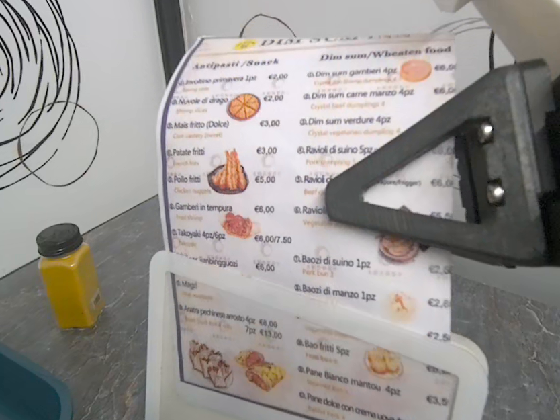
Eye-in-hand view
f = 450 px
Give me the range from the camera to the curled menu. Reply in plain English.

20.5 cm from the camera.

Please, the length of the yellow bottle? Reply in plain English.

Maybe 11.2 cm.

I need the actual distance from the yellow bottle at (66, 263) to the curled menu at (276, 111), not the on-screen one. Reply in plain English.

Roughly 35.1 cm in a straight line.

i need the depth for the yellow bottle
Reply in plain English.

Maybe 46.3 cm.

